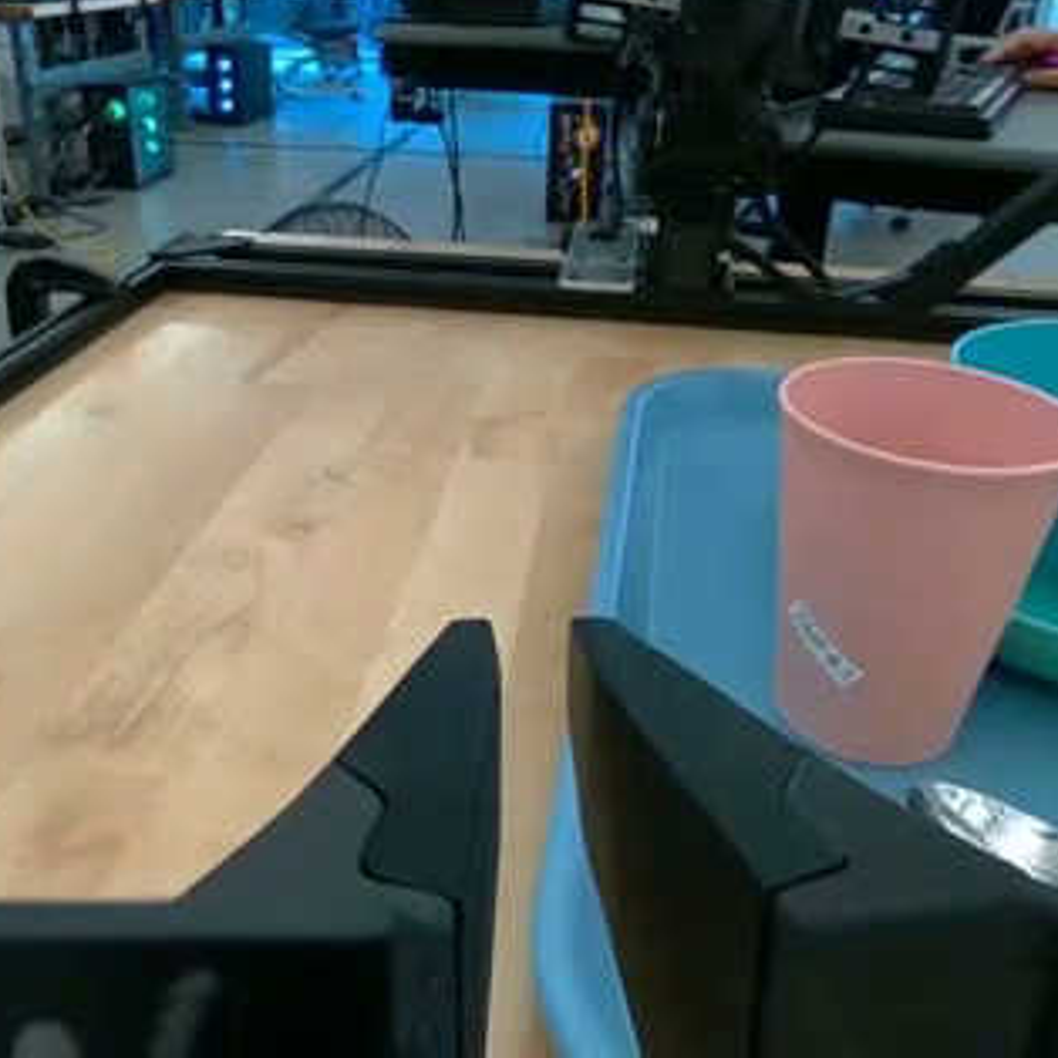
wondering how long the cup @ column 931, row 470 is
0.124 meters

